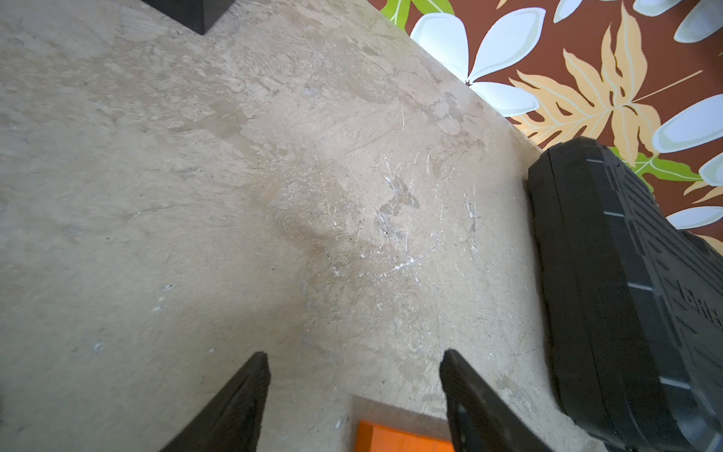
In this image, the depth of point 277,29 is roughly 0.224 m.
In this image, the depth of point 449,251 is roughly 0.216 m.
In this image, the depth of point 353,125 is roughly 0.221 m.
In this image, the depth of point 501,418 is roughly 0.064 m.
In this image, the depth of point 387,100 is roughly 0.261 m.
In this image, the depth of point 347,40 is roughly 0.270 m.
